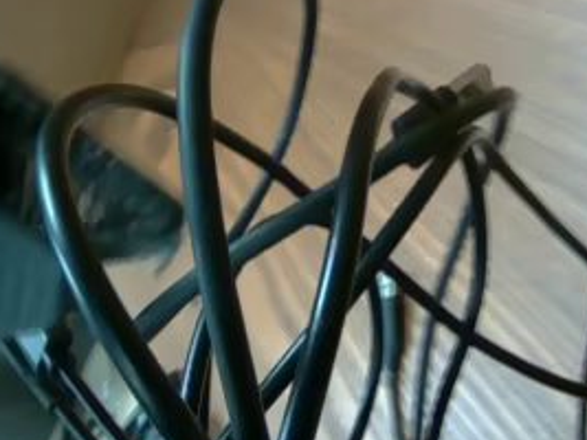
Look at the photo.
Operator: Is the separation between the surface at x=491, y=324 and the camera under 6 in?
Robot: No
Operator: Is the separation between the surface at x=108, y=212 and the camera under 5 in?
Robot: No
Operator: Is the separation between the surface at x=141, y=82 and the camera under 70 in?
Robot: Yes
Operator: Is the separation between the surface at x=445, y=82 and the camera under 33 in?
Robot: Yes
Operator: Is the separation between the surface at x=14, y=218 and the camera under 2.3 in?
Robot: No
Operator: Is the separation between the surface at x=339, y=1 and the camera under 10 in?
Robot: No
